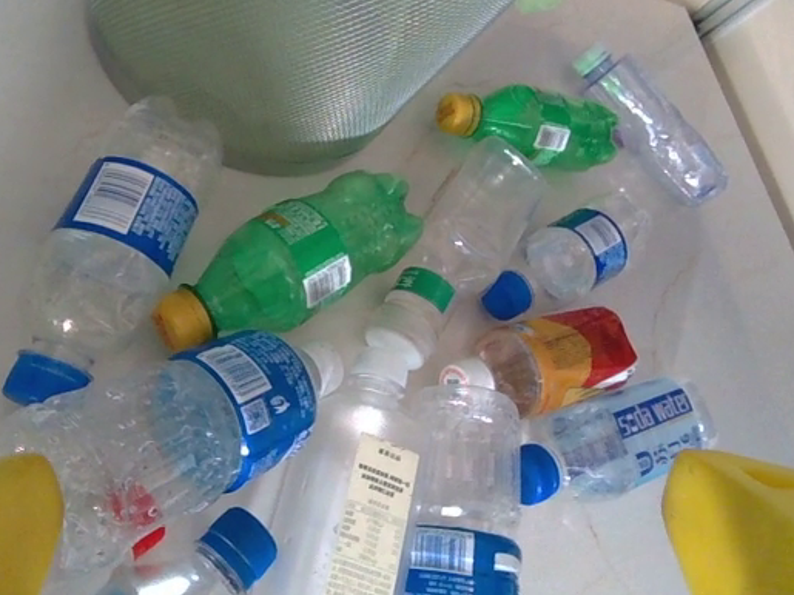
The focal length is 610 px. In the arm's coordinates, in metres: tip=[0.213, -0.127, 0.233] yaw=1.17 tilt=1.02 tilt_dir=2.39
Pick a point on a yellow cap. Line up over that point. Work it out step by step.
Yellow cap: at (184, 324)
Where the gripper would land: (151, 534)
Error right in the image ≈ 0.007 m
Error up in the image ≈ 0.090 m
Image right, in the arm's axes = (cos(yaw), sin(yaw)) = (cos(1.17), sin(1.17)) = (0.390, 0.921)
Image up, in the arm's axes = (-sin(yaw), cos(yaw)) = (-0.921, 0.390)
Move = error right × image right + error up × image up = 0.007 × (0.390, 0.921) + 0.090 × (-0.921, 0.390) = (-0.080, 0.042) m
Goal = tip + move = (0.213, -0.127) + (-0.080, 0.042) = (0.133, -0.085) m
Distance to move = √((-0.080)² + 0.042²) = 0.090 m
Lined up to begin with (within 0.02 m)? 0.090 ≥ 0.02, so no
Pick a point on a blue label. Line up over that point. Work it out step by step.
Blue label: at (125, 201)
Where the gripper would land: (151, 534)
Error right in the image ≈ -0.029 m
Error up in the image ≈ 0.135 m
Image right, in the arm's axes = (cos(yaw), sin(yaw)) = (cos(1.17), sin(1.17)) = (0.390, 0.921)
Image up, in the arm's axes = (-sin(yaw), cos(yaw)) = (-0.921, 0.390)
Move = error right × image right + error up × image up = -0.029 × (0.390, 0.921) + 0.135 × (-0.921, 0.390) = (-0.136, 0.026) m
Goal = tip + move = (0.213, -0.127) + (-0.136, 0.026) = (0.077, -0.101) m
Distance to move = √((-0.136)² + 0.026²) = 0.138 m
Lined up to begin with (within 0.02 m)? 0.138 ≥ 0.02, so no
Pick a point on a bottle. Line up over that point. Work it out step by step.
Bottle: at (111, 250)
Where the gripper would land: (151, 534)
Error right in the image ≈ -0.031 m
Error up in the image ≈ 0.112 m
Image right, in the arm's axes = (cos(yaw), sin(yaw)) = (cos(1.17), sin(1.17)) = (0.390, 0.921)
Image up, in the arm's axes = (-sin(yaw), cos(yaw)) = (-0.921, 0.390)
Move = error right × image right + error up × image up = -0.031 × (0.390, 0.921) + 0.112 × (-0.921, 0.390) = (-0.115, 0.015) m
Goal = tip + move = (0.213, -0.127) + (-0.115, 0.015) = (0.098, -0.112) m
Distance to move = √((-0.115)² + 0.015²) = 0.116 m
Lined up to begin with (within 0.02 m)? 0.116 ≥ 0.02, so no
